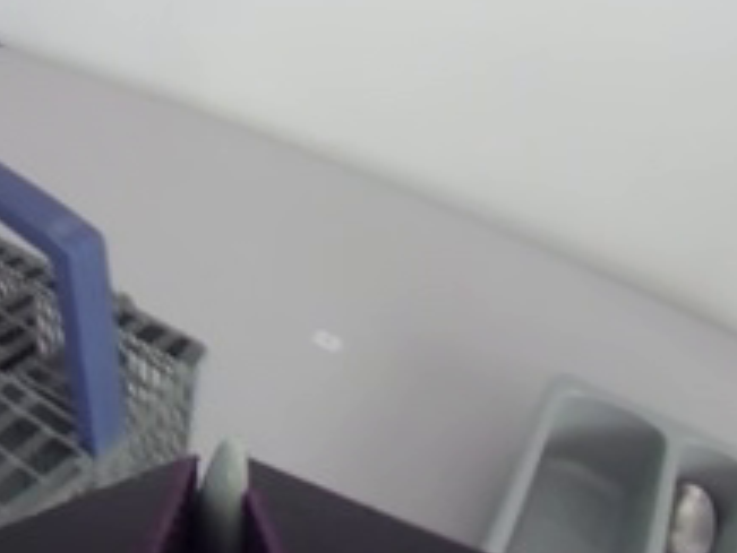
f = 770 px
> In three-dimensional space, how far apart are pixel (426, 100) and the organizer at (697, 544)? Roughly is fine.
about 48 centimeters
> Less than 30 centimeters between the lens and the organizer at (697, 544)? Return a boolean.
false
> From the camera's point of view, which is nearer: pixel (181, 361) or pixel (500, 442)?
pixel (181, 361)
